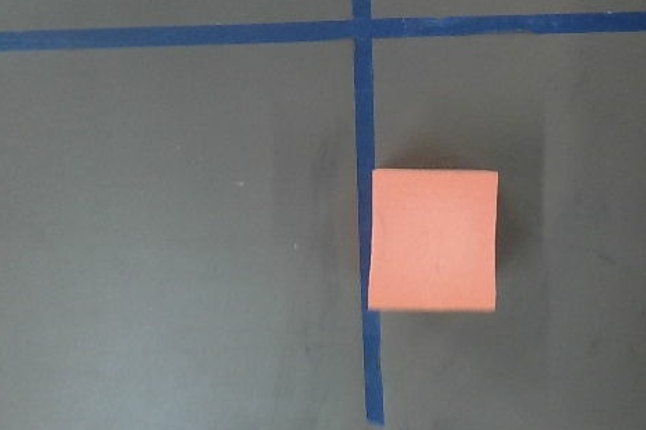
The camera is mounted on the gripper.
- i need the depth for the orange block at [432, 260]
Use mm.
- The orange block at [432, 260] sits about 293 millimetres away.
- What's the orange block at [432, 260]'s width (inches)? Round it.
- Something like 2 inches.
